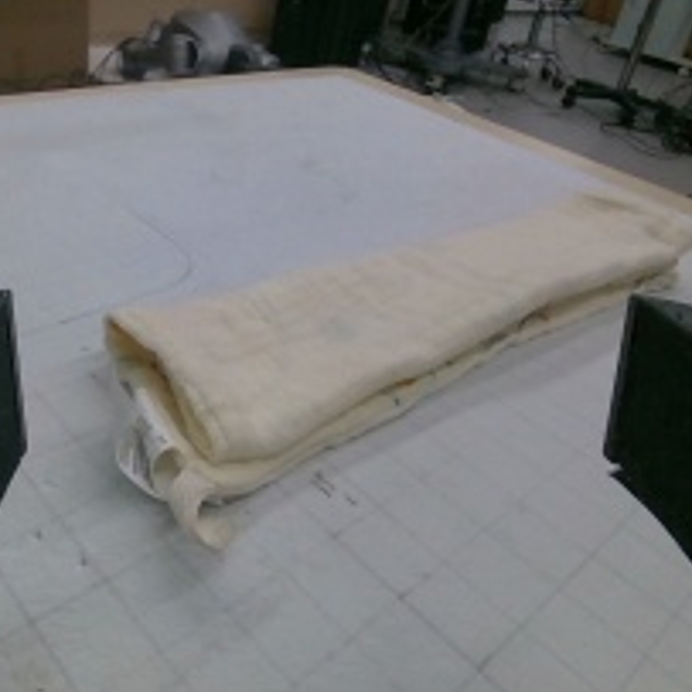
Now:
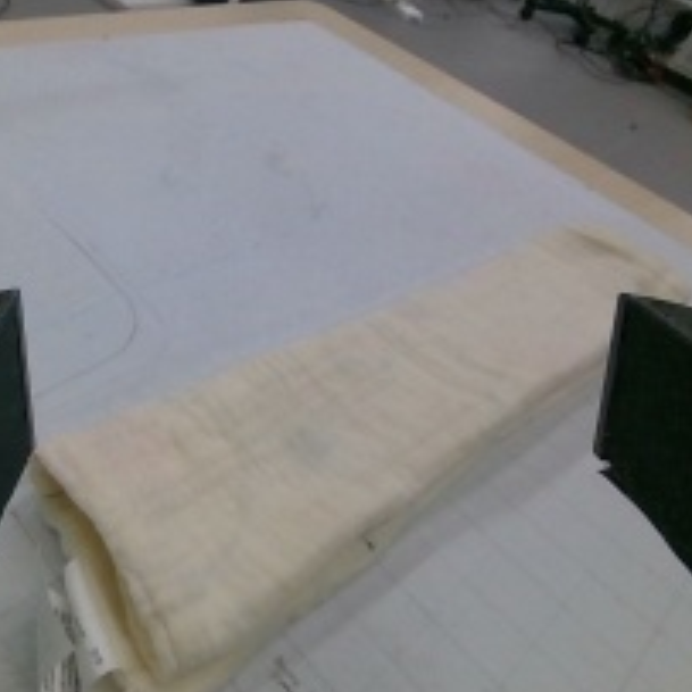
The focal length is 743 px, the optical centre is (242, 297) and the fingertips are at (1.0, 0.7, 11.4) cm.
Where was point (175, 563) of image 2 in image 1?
[225, 386]
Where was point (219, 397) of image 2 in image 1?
[261, 294]
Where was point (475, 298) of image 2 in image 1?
[489, 239]
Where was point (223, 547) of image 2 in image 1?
[266, 387]
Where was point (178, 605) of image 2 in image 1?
[228, 407]
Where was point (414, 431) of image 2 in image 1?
[431, 317]
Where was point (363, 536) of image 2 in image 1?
[389, 390]
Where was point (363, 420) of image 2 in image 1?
[387, 314]
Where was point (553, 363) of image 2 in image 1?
[560, 273]
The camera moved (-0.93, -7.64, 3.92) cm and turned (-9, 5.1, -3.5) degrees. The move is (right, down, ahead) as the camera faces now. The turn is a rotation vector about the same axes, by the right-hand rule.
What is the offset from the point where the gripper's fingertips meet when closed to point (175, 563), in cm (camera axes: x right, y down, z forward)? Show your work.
Same point in image 1: (225, 386)
Lens distortion: small
With the camera's turn undone = (225, 386) rotated by (9, -5.1, 3.5) degrees = (157, 266)
Shift in y = 266 − 563 = -297 px
Pixels from centre = 266 − 297 = -31 px
Depth = (focal length × move down − pixels from centre × move ahead) ÷ shift = (743 × (-7.64) − (-31) × 3.92) ÷ (-297) = (-5676.52 − (-121.52)) ÷ (-297) = -5555 ÷ (-297) = 18.7 cm
Right of the camera = (x − centre x) × depth ÷ focal length = (175 − 242) × 18.7 ÷ 743 = -1.7 cm
Down from the camera = (y − centre y) × depth ÷ focal length = (563 − 297) × 18.7 ÷ 743 = 6.7 cm
Offset = (right, down, depth) − fingertips = (-1.7, 6.7, 18.7) − (1.0, 0.7, 11.4) = (-2.7, 6.0, 7.3) cm
Between the fingers? no
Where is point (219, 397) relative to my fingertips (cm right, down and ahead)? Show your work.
Same point in image 1: (261, 294)
Lens distortion: small
With the camera's turn undone = (261, 294) rotated by (9, -5.1, 3.5) degrees = (198, 175)
Shift in y = 175 − 397 = -222 px
Pixels from centre = 175 − 297 = -122 px
Depth = (focal length × move down − pixels from centre × move ahead) ÷ shift = (743 × (-7.64) − (-122) × 3.92) ÷ (-222) = (-5676.52 − (-478.24)) ÷ (-222) = -5198.28 ÷ (-222) = 23.4 cm
Right of the camera = (x − centre x) × depth ÷ focal length = (219 − 242) × 23.4 ÷ 743 = -0.7 cm
Down from the camera = (y − centre y) × depth ÷ focal length = (397 − 297) × 23.4 ÷ 743 = 3.1 cm
Offset = (right, down, depth) − fingertips = (-0.7, 3.1, 23.4) − (1.0, 0.7, 11.4) = (-1.7, 2.4, 12.0) cm
Between the fingers? no
